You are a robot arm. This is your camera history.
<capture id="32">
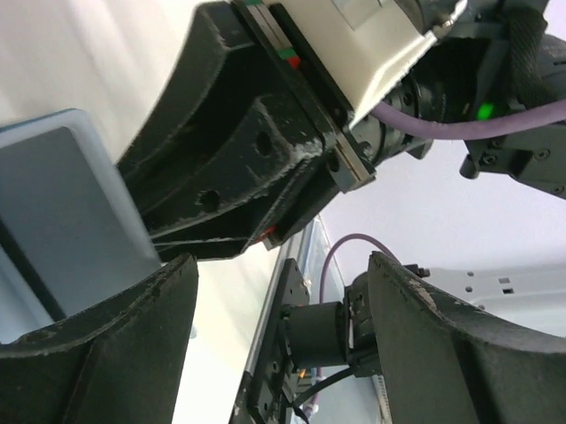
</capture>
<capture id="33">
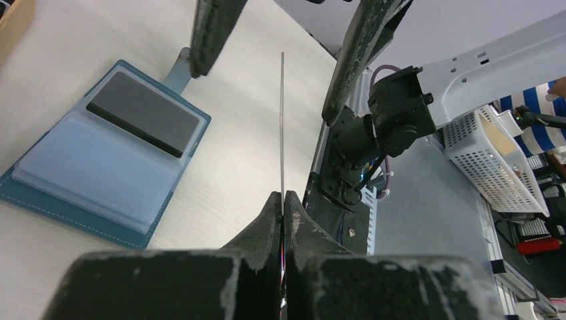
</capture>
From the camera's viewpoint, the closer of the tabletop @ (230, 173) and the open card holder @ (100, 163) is the open card holder.
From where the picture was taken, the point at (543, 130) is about 1209 mm away.
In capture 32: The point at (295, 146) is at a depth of 110 mm.
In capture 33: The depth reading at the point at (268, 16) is 494 mm.
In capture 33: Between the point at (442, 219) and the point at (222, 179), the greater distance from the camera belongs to the point at (442, 219).
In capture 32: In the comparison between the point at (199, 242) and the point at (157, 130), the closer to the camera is the point at (157, 130).
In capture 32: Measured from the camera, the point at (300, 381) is 398 mm away.
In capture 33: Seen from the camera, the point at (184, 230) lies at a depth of 253 mm.
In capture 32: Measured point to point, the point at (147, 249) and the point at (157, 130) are 46 mm apart.
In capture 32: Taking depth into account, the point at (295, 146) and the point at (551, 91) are 134 mm apart.
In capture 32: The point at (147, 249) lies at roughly 151 mm from the camera.
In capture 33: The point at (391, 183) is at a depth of 511 mm.
